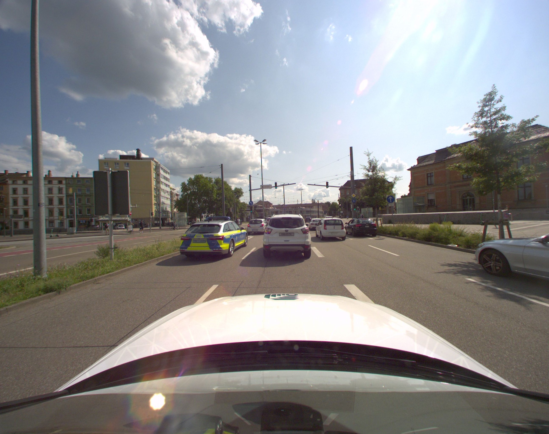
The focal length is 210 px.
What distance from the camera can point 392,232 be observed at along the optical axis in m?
15.0

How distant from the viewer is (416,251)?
28.7 ft

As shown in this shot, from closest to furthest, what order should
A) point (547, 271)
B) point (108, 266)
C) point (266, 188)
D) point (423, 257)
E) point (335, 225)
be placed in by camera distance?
point (547, 271) < point (108, 266) < point (423, 257) < point (335, 225) < point (266, 188)

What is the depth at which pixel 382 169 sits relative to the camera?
18.4 m

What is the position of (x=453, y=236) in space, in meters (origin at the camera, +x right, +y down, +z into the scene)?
(8.85, 1.01, 10.37)

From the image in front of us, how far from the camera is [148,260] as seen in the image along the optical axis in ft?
23.1

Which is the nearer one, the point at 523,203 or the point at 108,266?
the point at 108,266

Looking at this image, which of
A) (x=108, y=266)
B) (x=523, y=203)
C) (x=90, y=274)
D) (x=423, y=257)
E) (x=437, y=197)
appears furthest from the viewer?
(x=437, y=197)

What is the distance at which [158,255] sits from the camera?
7996 mm

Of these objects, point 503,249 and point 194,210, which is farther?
point 194,210

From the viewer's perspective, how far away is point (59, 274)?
530 cm

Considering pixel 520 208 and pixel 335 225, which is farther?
pixel 520 208

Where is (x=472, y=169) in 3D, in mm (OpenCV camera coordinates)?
(8085, -1894, 8570)

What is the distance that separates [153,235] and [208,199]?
2262 inches

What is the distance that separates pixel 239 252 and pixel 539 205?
43.1 meters

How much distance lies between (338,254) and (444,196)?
141 ft

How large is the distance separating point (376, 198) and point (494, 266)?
13894 mm

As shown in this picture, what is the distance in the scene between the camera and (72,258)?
925cm

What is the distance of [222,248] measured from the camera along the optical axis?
7.36 m

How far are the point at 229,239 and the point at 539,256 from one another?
26.8ft

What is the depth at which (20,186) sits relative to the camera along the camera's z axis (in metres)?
62.9

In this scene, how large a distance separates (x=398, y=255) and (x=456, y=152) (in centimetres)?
499

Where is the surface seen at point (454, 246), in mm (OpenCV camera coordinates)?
(7812, 1325, 9093)
